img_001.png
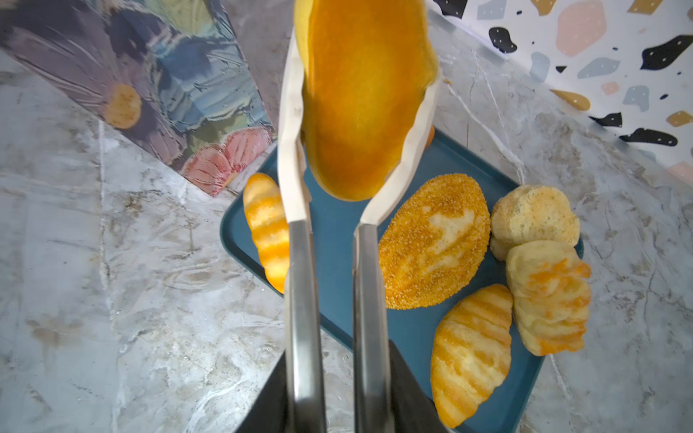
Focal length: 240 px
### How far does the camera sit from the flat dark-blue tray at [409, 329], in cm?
27.3 centimeters

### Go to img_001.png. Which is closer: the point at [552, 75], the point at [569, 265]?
The point at [569, 265]

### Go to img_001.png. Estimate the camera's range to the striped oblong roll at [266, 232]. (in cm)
25.2 centimeters

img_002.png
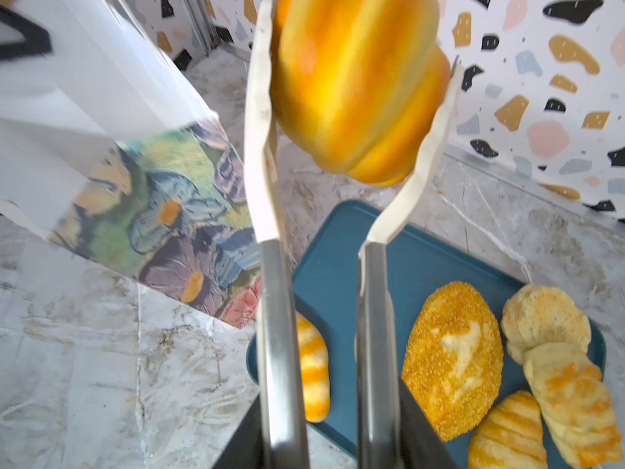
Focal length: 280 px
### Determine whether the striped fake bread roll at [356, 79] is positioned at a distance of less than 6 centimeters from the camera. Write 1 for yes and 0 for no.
0

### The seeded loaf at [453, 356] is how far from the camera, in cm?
28.0 centimeters

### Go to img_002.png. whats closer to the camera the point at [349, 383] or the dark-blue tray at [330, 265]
The point at [349, 383]

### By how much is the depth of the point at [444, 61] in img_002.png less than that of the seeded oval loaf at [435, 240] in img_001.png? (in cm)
13.8 centimeters

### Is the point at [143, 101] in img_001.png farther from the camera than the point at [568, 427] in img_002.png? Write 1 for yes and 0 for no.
0

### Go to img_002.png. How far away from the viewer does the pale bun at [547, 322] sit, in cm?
29.2 centimeters

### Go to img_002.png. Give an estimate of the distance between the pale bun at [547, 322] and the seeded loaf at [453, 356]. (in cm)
11.9 centimeters

